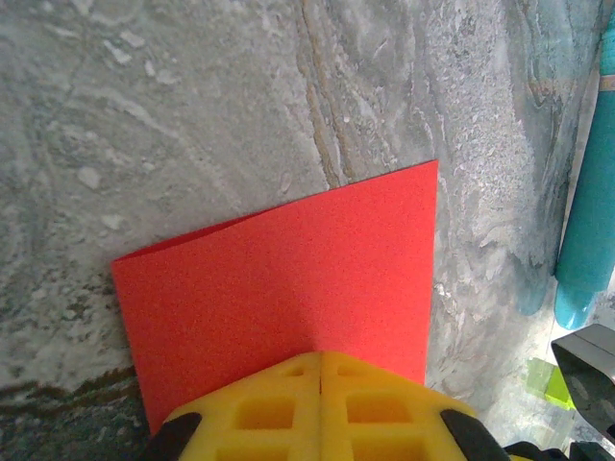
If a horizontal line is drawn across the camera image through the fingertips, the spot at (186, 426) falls below it.
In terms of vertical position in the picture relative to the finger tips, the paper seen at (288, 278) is further up.
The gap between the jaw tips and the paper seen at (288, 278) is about 28 millimeters.
